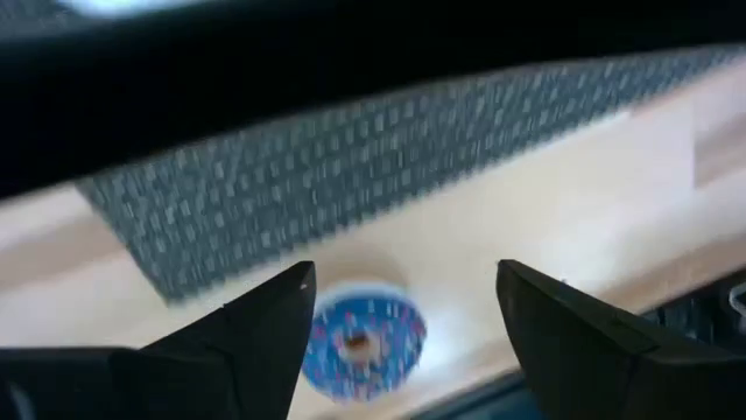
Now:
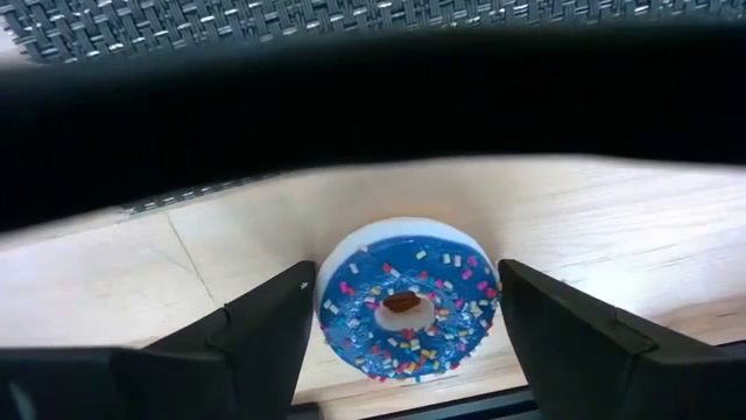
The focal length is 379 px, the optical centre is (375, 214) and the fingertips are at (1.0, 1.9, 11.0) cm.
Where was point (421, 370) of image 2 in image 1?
[371, 392]
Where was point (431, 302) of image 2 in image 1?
[378, 339]
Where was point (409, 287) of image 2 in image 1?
[363, 327]
